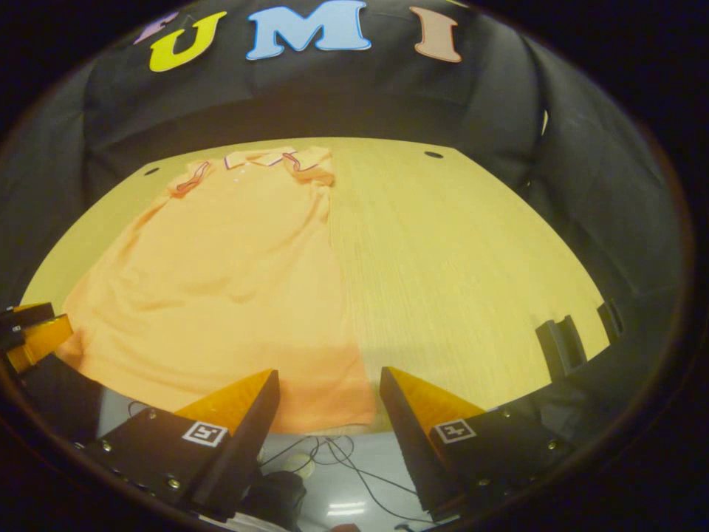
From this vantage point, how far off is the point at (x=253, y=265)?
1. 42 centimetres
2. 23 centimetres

2

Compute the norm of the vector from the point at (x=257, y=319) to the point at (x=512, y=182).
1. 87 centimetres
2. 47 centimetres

1

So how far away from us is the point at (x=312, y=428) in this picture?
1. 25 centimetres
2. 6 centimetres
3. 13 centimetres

3

